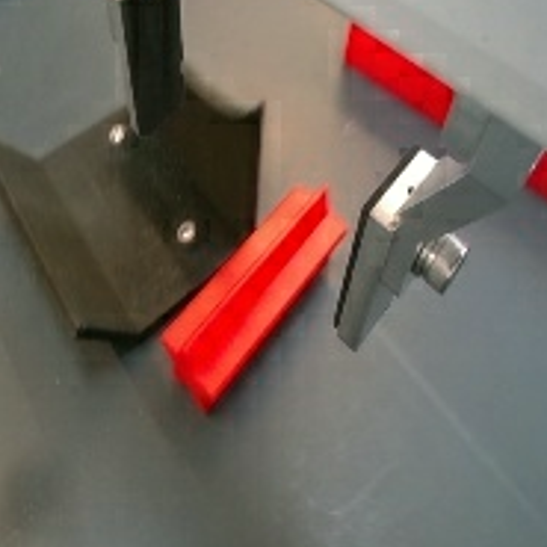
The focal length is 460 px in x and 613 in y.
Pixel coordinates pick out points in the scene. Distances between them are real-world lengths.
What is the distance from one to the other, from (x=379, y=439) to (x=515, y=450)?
63mm

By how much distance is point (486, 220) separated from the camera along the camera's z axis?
0.289 meters

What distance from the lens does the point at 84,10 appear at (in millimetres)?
357

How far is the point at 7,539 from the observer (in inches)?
7.15

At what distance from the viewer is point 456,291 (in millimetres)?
263

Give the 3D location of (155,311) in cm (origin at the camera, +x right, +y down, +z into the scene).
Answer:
(-6.0, 1.5, 23.1)

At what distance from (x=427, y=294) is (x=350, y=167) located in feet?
0.261

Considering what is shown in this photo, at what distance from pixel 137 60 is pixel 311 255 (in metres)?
0.114

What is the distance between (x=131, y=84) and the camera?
6.42 inches

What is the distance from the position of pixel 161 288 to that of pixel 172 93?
0.086m

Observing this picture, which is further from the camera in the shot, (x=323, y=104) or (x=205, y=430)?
(x=323, y=104)

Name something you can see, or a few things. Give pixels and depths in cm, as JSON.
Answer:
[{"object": "fixture", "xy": [122, 208], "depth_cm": 25.9}]

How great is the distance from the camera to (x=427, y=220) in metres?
0.105

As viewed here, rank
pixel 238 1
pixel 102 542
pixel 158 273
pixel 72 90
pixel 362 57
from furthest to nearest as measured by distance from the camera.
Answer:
pixel 238 1
pixel 362 57
pixel 72 90
pixel 158 273
pixel 102 542

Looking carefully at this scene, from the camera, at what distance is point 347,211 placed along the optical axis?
11.13 inches

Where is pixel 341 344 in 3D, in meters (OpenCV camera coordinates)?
(0.034, 0.027, 0.241)

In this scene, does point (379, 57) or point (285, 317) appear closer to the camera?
point (285, 317)

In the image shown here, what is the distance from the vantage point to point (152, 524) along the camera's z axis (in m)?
0.191
